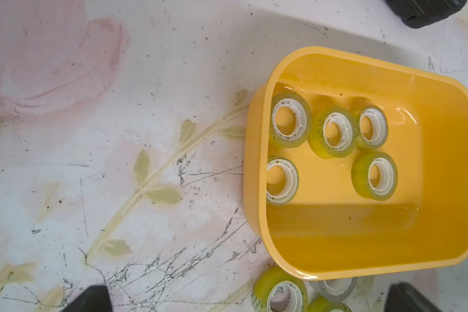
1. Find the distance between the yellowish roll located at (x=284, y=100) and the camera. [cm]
26.7 centimeters
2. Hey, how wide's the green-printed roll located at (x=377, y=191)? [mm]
49 millimeters
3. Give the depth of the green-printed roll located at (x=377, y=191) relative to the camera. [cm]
30.0 centimeters
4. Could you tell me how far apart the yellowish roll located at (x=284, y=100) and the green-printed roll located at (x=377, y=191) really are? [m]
0.134 meters
